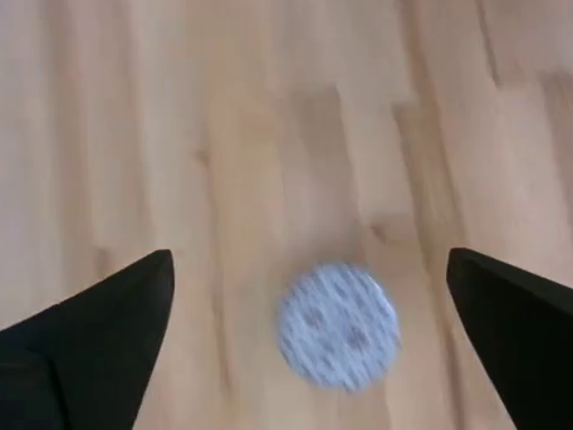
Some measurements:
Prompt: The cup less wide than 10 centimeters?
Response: Yep

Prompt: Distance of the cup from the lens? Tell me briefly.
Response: Along the camera's viewing axis, the cup is 21.1 centimeters out.

